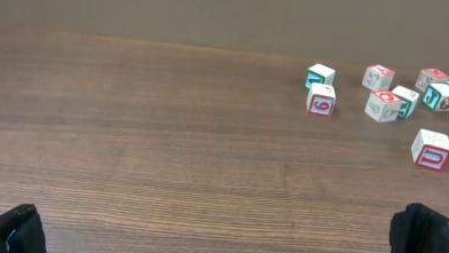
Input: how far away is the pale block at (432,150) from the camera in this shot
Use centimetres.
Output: 39.8
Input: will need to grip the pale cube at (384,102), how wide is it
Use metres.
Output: 0.039
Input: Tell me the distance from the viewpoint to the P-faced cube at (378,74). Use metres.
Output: 0.543
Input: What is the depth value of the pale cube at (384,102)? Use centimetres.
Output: 46.9
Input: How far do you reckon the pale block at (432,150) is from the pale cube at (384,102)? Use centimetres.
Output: 9.0
